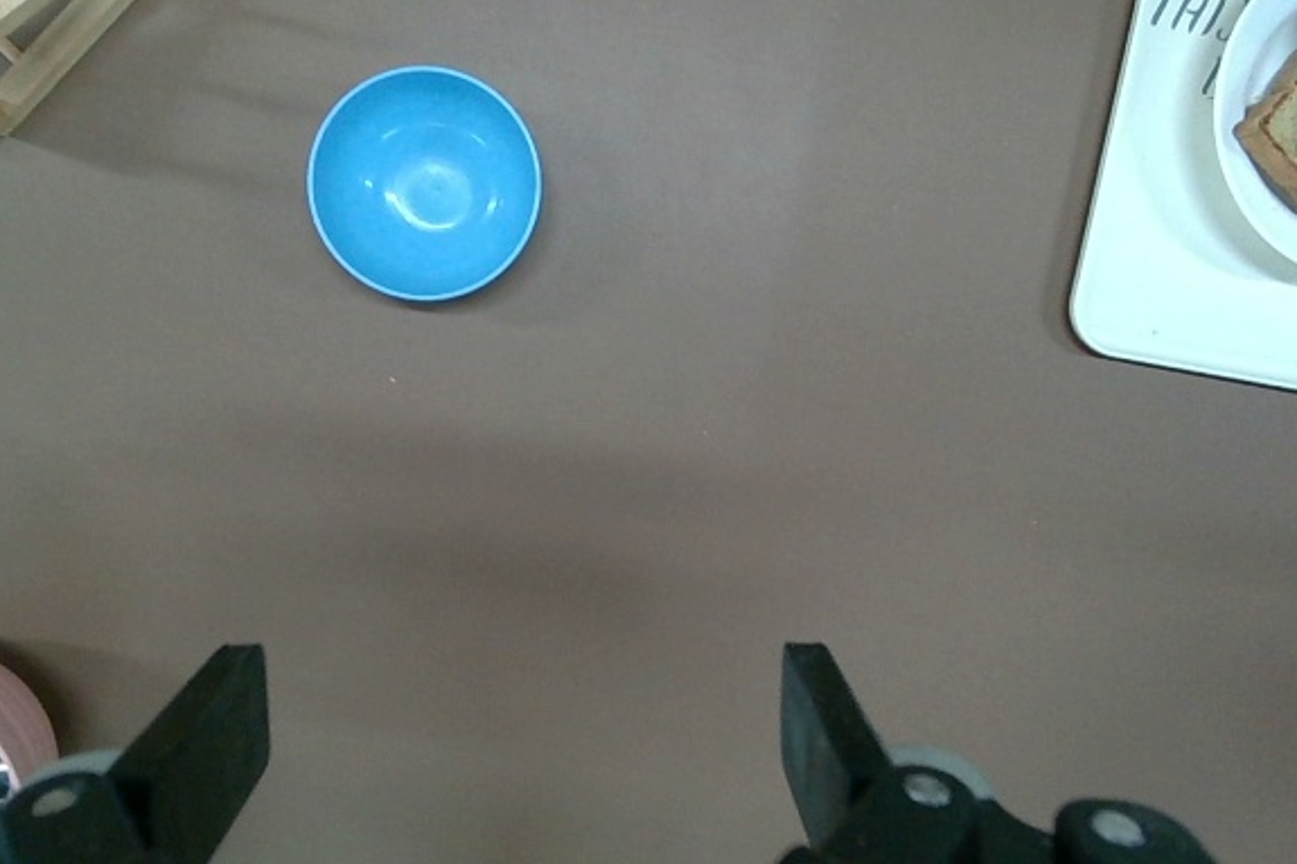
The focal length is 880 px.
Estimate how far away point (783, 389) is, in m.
0.58
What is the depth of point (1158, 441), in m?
0.59
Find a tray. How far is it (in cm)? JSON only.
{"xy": [1185, 289], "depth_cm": 58.1}
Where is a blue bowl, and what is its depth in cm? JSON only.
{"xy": [422, 163], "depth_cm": 54.4}
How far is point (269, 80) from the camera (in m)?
0.55
